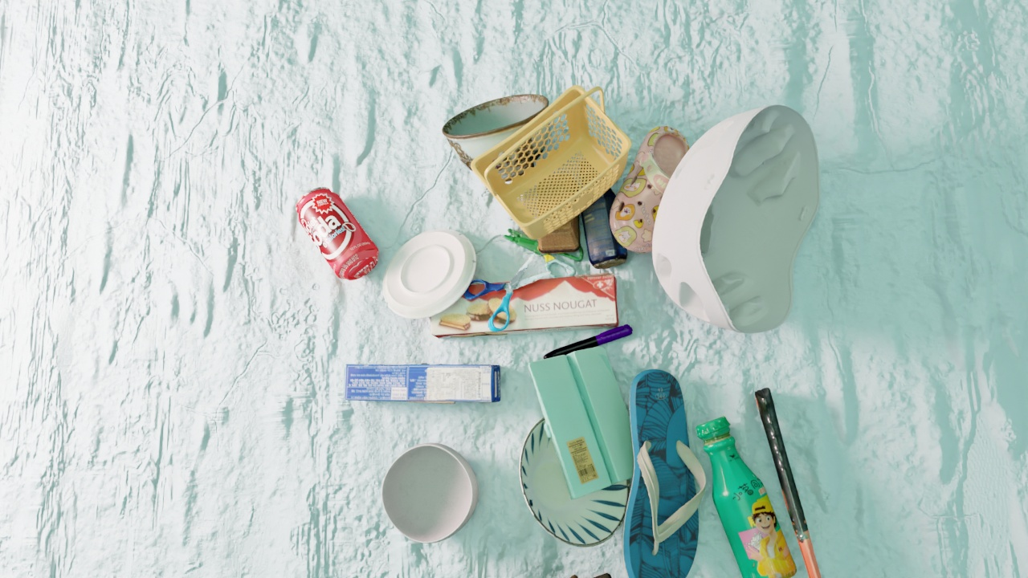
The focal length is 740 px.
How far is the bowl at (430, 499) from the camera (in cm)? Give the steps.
Edge pixels: (428, 443), (428, 543)
Physical size across the line of sight ≈ 14.1 cm
Size in pixels = 543 - 443 = 100 px
Distance from the camera = focal length * physical size / size in pixels = 740 * 14.1 / 100 = 104.3 cm
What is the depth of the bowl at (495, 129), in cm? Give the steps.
Edge pixels: (461, 160), (545, 96)
Physical size across the line of sight ≈ 15.6 cm
Size in pixels = sqrt((545 - 461)^2 + (160 - 96)^2) = 106 px
Distance from the camera = focal length * physical size / size in pixels = 740 * 15.6 / 106 = 108.9 cm
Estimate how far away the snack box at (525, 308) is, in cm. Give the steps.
Edge pixels: (430, 319), (618, 308)
Physical size across the line of sight ≈ 27.4 cm
Size in pixels = sqrt((618 - 430)^2 + (319 - 308)^2) = 188 px
Distance from the camera = focal length * physical size / size in pixels = 740 * 27.4 / 188 = 107.9 cm
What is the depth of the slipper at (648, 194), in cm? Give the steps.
Edge pixels: (668, 126), (624, 247)
Physical size across the line of sight ≈ 18.0 cm
Size in pixels = sqrt((668 - 624)^2 + (247 - 126)^2) = 129 px
Distance from the camera = focal length * physical size / size in pixels = 740 * 18.0 / 129 = 103.3 cm
